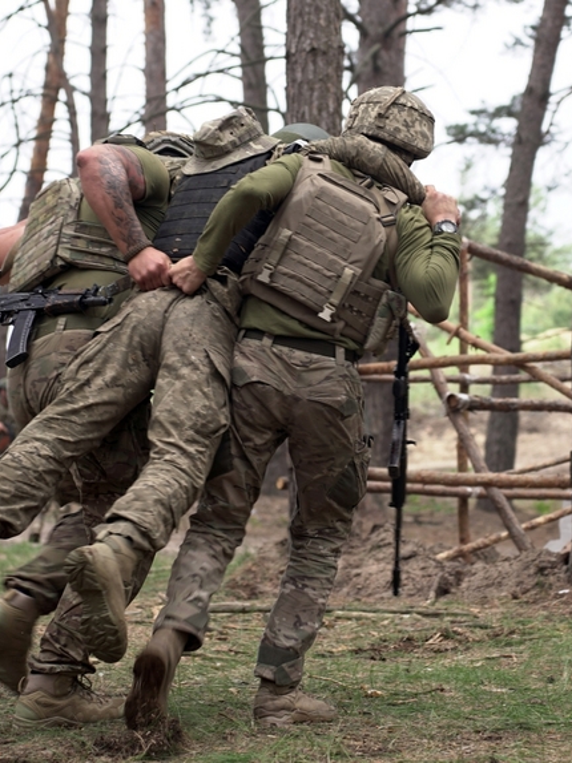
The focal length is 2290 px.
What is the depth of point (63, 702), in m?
7.22
